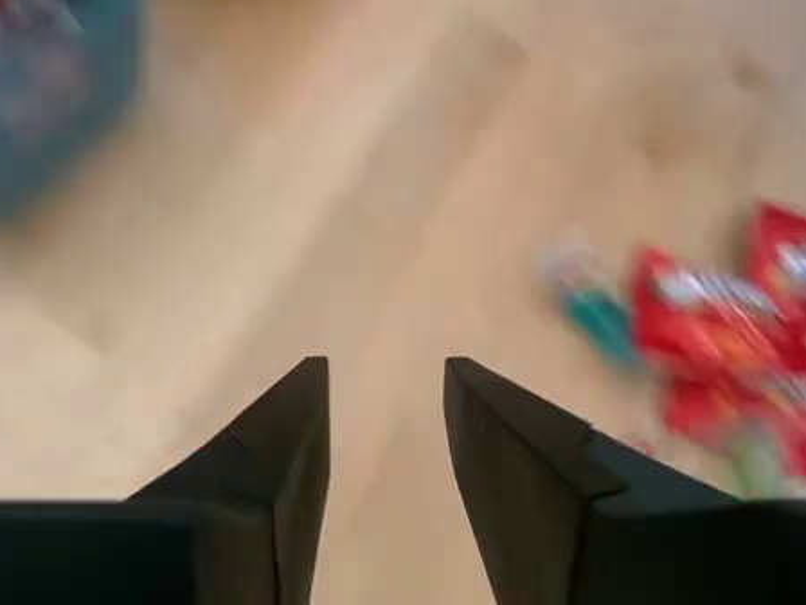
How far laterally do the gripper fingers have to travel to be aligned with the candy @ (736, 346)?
Close to 6.8 inches to the right.
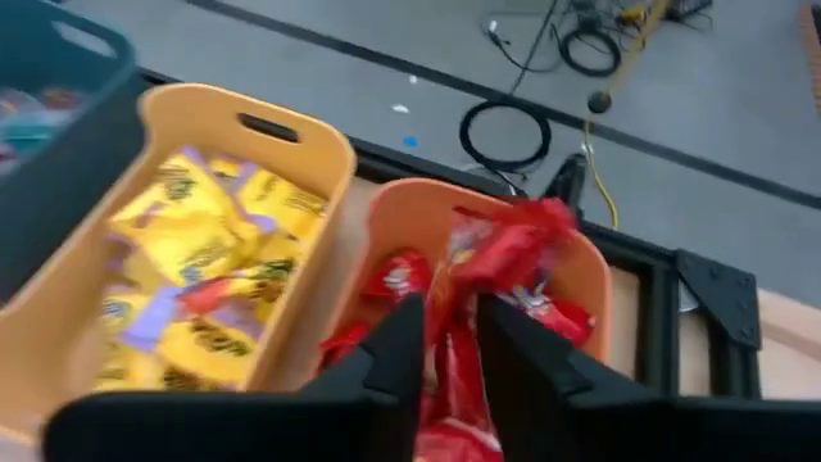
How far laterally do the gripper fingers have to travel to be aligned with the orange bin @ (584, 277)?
Close to 3.5 inches to the right.
